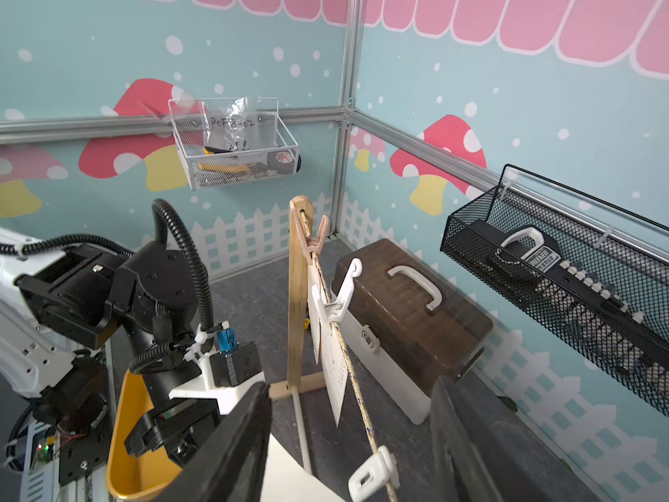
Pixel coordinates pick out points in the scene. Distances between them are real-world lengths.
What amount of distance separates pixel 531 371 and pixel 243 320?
0.704 metres

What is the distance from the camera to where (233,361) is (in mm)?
232

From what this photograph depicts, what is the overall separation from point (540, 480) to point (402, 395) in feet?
0.984

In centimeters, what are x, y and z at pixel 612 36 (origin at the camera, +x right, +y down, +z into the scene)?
(40.8, -29.2, 38.3)

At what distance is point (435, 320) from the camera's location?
534 millimetres

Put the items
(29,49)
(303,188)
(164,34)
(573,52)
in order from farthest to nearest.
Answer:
(303,188), (164,34), (29,49), (573,52)

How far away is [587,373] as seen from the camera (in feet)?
1.725

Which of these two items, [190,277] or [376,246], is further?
[376,246]

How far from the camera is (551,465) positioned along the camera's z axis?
563mm

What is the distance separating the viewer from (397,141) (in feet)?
2.356

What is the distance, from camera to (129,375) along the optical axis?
0.572 m

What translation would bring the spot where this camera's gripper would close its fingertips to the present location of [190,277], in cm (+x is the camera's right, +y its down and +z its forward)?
(-14.4, -2.5, 18.3)

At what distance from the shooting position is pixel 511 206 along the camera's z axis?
1.706ft

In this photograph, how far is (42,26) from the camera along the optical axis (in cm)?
47.5

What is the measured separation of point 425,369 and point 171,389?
0.393 m

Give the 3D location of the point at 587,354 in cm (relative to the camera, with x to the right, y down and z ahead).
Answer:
(34.3, 13.1, 36.7)

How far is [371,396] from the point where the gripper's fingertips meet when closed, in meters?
0.606

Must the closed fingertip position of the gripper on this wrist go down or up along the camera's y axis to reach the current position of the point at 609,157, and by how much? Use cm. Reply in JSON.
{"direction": "up", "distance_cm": 18.7}

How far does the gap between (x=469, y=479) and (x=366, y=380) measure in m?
0.642

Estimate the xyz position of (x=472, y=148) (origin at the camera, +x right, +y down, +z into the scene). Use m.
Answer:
(0.304, -0.211, 0.596)

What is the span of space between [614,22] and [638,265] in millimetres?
330

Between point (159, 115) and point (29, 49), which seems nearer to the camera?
point (29, 49)

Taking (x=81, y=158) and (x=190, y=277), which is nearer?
(x=190, y=277)

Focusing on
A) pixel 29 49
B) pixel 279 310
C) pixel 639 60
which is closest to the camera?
pixel 639 60

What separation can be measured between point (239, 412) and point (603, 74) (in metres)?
0.616

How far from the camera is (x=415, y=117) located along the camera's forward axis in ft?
2.277

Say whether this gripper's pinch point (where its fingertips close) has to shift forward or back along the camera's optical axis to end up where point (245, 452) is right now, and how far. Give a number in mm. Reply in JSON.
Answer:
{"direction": "back", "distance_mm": 24}
